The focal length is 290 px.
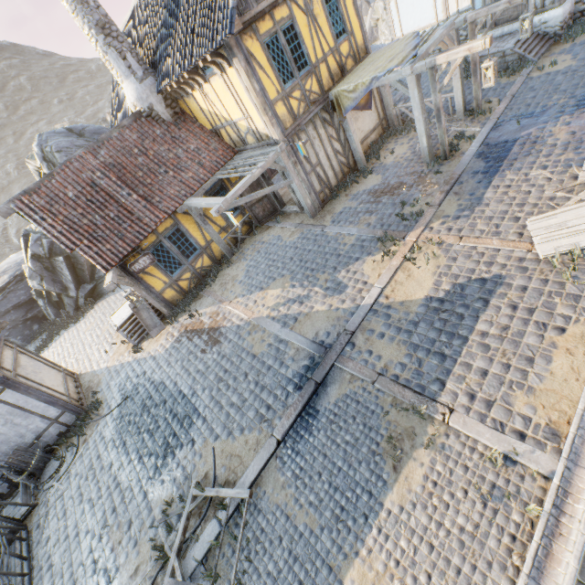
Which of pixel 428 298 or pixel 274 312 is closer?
pixel 428 298

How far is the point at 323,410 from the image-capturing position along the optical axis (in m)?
6.11

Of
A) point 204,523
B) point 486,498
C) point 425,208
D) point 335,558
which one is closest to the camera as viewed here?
point 486,498

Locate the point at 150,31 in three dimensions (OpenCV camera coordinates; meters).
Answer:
(-5.45, -10.01, 11.22)

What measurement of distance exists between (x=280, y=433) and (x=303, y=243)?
650 centimetres

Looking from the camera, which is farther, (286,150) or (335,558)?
(286,150)

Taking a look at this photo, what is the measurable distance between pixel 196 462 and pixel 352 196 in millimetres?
9730

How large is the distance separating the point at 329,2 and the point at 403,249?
8683mm

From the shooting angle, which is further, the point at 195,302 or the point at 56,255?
the point at 56,255

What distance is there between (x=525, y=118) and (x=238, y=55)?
8.91 metres

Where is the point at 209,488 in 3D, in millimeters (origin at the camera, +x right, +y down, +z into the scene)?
(-1681, 3985, 5945)

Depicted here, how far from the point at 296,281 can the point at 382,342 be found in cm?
368

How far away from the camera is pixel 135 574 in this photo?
5727 mm

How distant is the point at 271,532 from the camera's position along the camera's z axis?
16.8 ft

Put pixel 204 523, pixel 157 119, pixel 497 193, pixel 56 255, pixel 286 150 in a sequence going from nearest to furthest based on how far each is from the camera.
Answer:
pixel 204 523 → pixel 497 193 → pixel 286 150 → pixel 157 119 → pixel 56 255

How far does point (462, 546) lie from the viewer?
3.93 meters

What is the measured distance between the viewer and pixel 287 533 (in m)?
4.98

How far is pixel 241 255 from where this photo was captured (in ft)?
40.0

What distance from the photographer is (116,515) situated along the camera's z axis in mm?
6828

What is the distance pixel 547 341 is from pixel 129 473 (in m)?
9.63

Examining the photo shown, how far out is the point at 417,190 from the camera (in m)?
9.38

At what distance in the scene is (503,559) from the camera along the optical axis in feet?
12.1

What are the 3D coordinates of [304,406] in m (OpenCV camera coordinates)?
(0.27, 2.46, 6.32)
